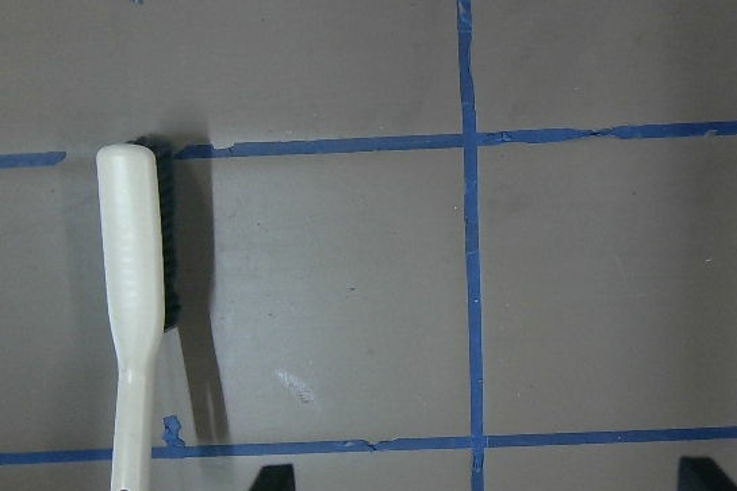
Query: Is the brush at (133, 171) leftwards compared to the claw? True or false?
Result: true
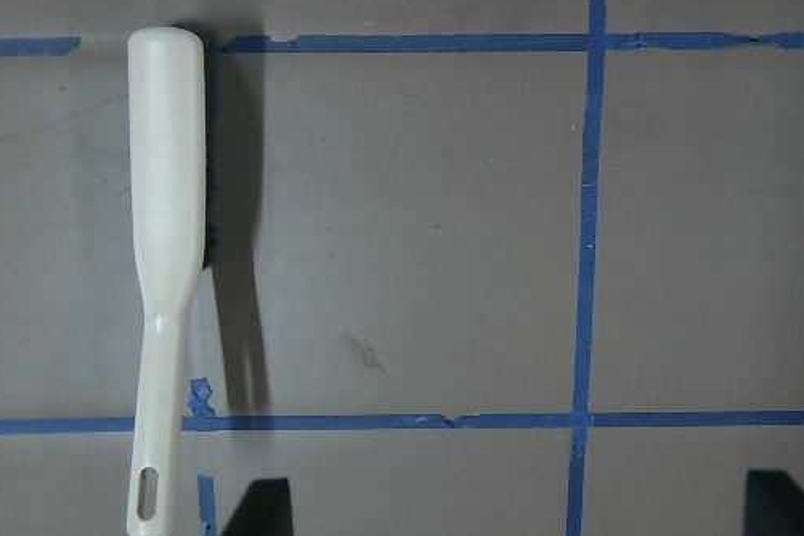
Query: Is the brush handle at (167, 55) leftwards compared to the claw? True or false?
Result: true
